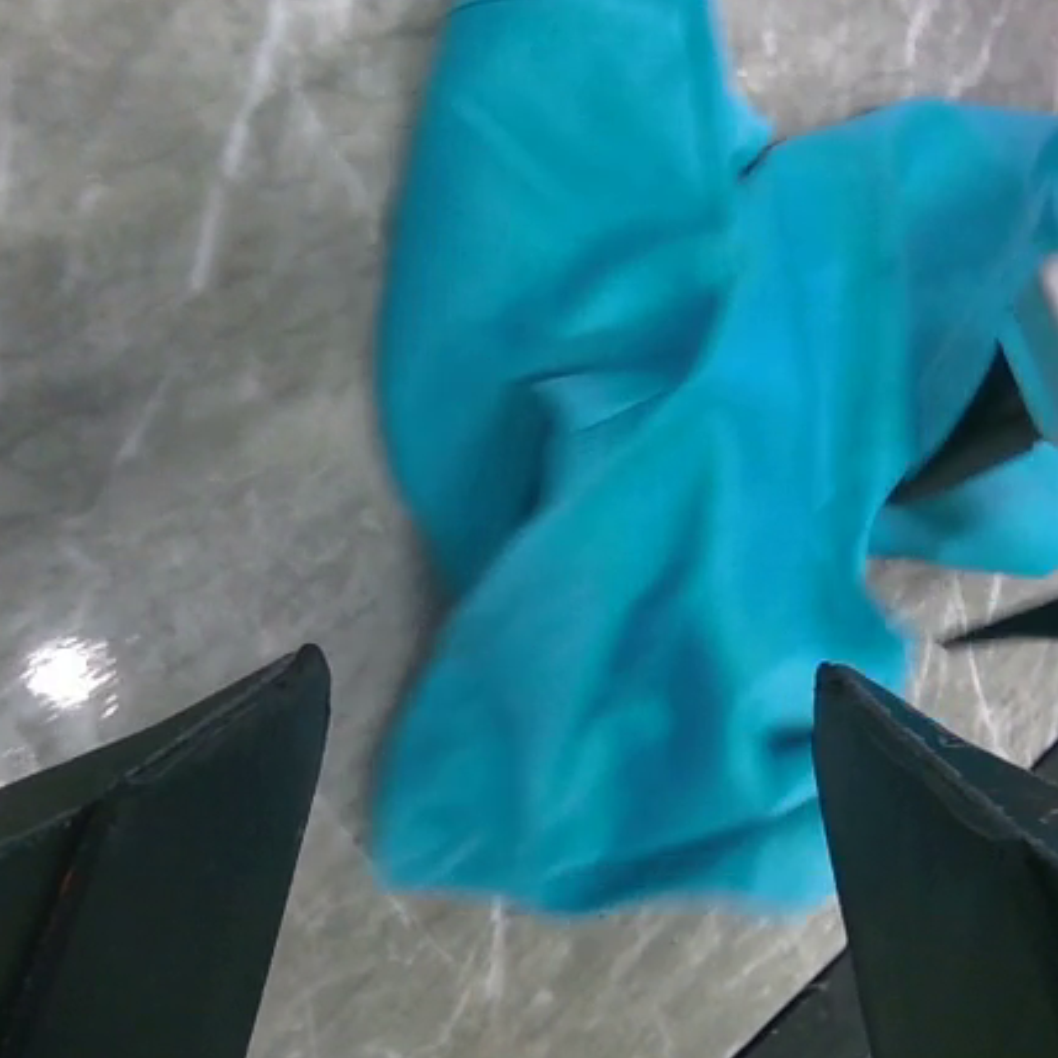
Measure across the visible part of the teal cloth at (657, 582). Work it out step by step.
Real size ≈ 26.0 cm
Edge pixels: (547, 912), (808, 136)
Size in the image = √((808 - 547)² + (912 - 136)²) = 819 px
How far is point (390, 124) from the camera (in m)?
0.253
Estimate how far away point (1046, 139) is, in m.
0.397
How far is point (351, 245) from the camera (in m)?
0.253
